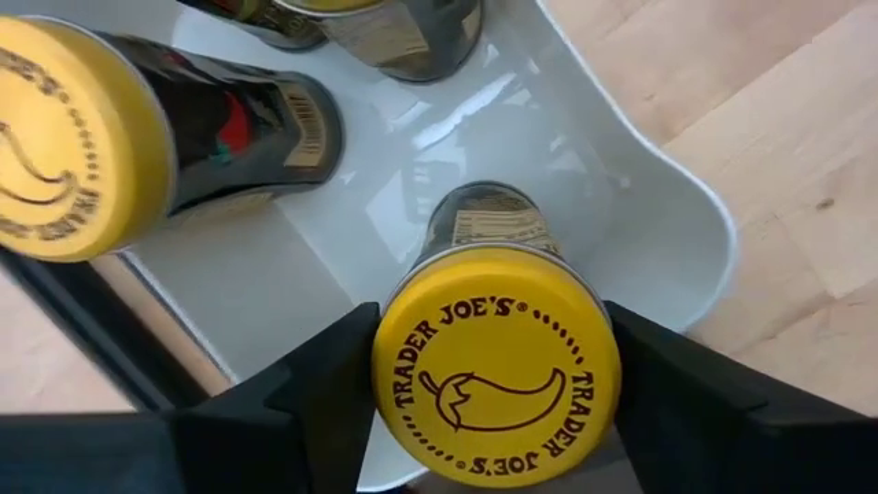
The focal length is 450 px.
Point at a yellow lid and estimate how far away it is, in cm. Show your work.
Position in the image: (494, 371)
Endpoints: (373, 367), (619, 367)
Span in pixels = 619 - 373 = 246 px
Physical span ≈ 4.6 cm
Distance = focal length · physical span / span in pixels = 450 · 4.6 / 246 = 8.4 cm
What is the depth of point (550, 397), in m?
0.083
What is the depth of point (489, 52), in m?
0.172
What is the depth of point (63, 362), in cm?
24.4
